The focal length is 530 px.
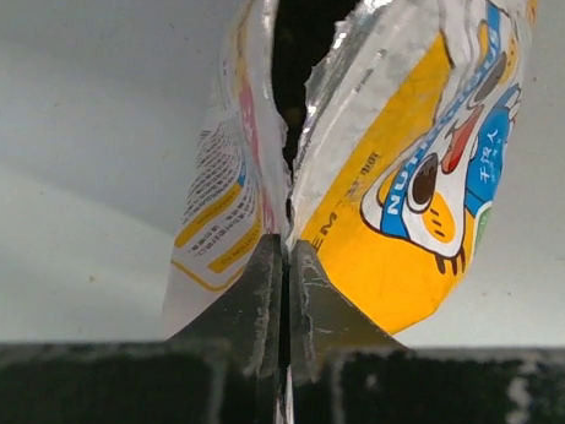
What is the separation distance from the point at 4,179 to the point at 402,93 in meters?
0.417

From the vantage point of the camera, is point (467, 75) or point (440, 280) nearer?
point (467, 75)

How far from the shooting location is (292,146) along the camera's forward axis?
5.34 inches

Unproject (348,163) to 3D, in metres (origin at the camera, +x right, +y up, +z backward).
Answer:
(0.018, 0.013, -0.143)

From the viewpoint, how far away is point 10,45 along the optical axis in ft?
1.486

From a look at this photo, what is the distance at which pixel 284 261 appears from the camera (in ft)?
0.415

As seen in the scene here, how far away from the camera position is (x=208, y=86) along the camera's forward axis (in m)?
0.424

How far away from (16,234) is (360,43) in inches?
16.47

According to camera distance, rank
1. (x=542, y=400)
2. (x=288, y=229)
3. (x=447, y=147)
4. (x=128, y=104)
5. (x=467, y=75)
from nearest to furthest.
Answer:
(x=542, y=400) → (x=288, y=229) → (x=467, y=75) → (x=447, y=147) → (x=128, y=104)

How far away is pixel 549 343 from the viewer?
38.7cm

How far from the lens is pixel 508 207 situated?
0.387m

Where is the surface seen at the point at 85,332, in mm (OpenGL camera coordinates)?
(-166, -101, -453)

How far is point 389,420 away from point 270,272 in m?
0.083

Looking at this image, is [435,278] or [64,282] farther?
[64,282]

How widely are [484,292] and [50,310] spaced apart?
356 millimetres

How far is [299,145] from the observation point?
0.430 ft

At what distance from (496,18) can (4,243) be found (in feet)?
1.422

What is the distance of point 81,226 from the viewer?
44.9 centimetres

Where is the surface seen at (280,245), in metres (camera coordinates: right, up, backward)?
(-0.001, -0.008, -0.135)

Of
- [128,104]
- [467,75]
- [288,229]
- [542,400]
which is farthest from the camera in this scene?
[128,104]

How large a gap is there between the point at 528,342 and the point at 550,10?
0.809 ft

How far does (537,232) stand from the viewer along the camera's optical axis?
38.5 cm

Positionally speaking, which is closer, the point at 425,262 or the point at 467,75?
the point at 467,75
